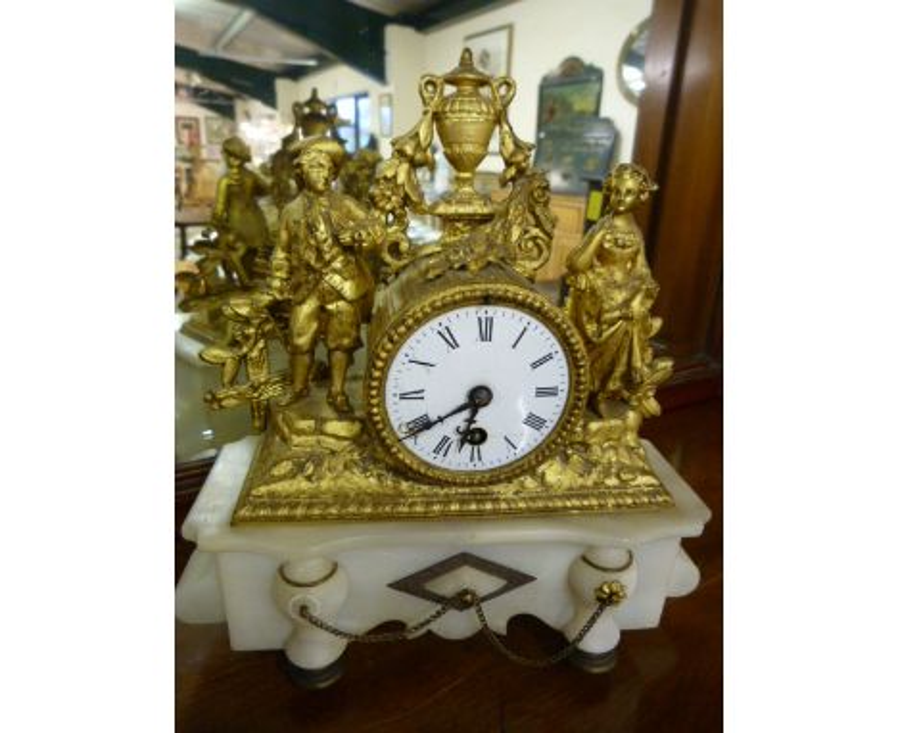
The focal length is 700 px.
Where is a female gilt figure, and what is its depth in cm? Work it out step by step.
Pixel: (618, 298)
Opposite edges: (613, 171), (624, 401)
Span in the image = sqrt((624 - 613)^2 + (401 - 171)^2) = 230 px
Physical span ≈ 11.3 cm
Distance = focal length * physical span / span in the image = 700 * 11.3 / 230 = 34.4 cm
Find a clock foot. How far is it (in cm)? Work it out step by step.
Pixel: (315, 601)
Opposite edges: (307, 559), (315, 684)
Span in the image = sqrt((315 - 307)^2 + (684 - 559)^2) = 125 px
Physical span ≈ 5.8 cm
Distance = focal length * physical span / span in the image = 700 * 5.8 / 125 = 32.5 cm
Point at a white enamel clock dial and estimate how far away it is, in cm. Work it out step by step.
Pixel: (461, 382)
Opposite edges: (388, 419), (565, 355)
Span in the image = sqrt((565 - 388)^2 + (419 - 355)^2) = 188 px
Physical span ≈ 8.7 cm
Distance = focal length * physical span / span in the image = 700 * 8.7 / 188 = 32.4 cm
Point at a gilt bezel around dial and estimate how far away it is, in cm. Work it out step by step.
Pixel: (448, 307)
Opposite edges: (369, 413), (580, 340)
Span in the image = sqrt((580 - 369)^2 + (413 - 340)^2) = 223 px
Physical span ≈ 10.0 cm
Distance = focal length * physical span / span in the image = 700 * 10.0 / 223 = 31.4 cm
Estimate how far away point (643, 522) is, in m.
0.341
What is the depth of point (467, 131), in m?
0.325
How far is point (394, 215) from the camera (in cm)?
34.0
